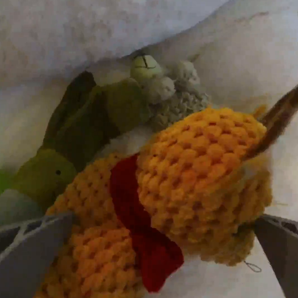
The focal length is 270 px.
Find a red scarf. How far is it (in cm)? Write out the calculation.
Location: (144, 238)
Edge pixels: (120, 161), (166, 278)
Size in pixels = sqrt((166 - 120)^2 + (278 - 161)^2) = 126 px
Real size ≈ 5.4 cm
Distance from the camera = focal length * real size / size in pixels = 270 * 5.4 / 126 = 11.6 cm
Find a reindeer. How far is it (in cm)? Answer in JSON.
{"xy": [151, 204], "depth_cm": 10.6}
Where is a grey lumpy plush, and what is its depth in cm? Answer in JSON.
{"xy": [170, 95], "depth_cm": 20.8}
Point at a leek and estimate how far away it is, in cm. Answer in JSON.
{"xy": [82, 114], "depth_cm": 19.4}
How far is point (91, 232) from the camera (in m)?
0.115
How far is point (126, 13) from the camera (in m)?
0.154
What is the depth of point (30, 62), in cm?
15.3
